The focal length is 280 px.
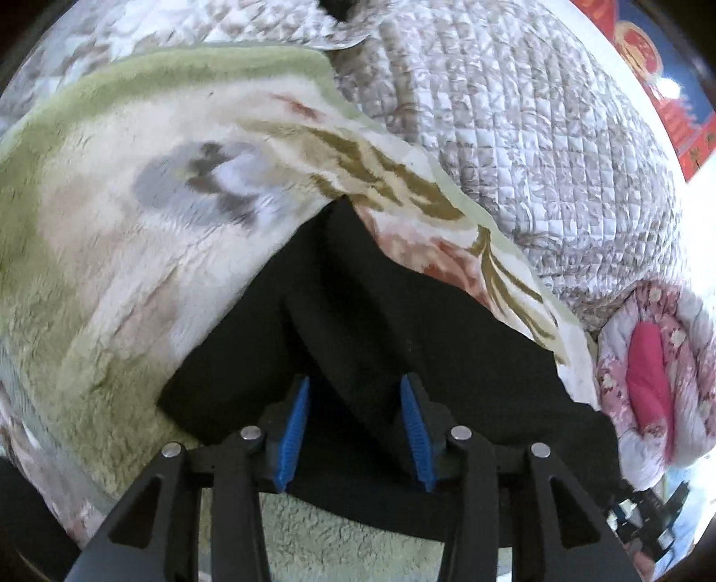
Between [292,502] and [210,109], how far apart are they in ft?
0.851

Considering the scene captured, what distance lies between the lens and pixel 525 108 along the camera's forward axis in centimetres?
31.3

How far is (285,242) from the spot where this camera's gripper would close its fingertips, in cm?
7.7

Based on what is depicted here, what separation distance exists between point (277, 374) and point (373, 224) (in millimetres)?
160

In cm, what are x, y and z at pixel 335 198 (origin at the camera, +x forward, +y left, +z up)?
(18.6, 1.3, 7.8)

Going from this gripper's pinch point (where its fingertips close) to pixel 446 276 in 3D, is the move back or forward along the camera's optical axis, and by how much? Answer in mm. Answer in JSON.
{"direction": "forward", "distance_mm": 111}

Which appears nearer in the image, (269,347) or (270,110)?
(269,347)

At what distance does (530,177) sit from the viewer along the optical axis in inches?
14.93

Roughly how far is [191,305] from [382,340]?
8.6cm

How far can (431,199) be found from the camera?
322 millimetres

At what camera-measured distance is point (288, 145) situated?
171 millimetres

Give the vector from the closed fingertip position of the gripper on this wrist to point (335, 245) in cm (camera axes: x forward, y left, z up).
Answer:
(1.0, 0.9, 6.7)

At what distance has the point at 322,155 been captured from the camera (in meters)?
0.191

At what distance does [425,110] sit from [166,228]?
0.422 metres

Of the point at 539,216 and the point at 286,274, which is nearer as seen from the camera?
the point at 286,274

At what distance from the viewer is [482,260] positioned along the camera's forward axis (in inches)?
12.82

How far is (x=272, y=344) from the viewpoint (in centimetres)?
10.9

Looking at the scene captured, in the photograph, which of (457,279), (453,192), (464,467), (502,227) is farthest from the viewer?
(502,227)

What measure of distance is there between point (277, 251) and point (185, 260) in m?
0.046

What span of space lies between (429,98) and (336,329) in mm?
421

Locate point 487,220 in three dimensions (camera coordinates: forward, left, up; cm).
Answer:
(39.0, -21.6, 14.1)

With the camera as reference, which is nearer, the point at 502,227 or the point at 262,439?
the point at 262,439

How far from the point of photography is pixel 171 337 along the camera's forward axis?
8.7 centimetres

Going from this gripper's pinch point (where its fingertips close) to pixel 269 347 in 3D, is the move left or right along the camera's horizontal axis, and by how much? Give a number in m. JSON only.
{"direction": "left", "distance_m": 0.034}

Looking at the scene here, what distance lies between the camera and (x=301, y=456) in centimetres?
9.9

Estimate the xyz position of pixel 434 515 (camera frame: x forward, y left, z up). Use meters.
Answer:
(0.111, -0.043, -0.111)

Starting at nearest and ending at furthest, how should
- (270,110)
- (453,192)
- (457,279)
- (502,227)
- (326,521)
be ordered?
(326,521) → (270,110) → (457,279) → (453,192) → (502,227)
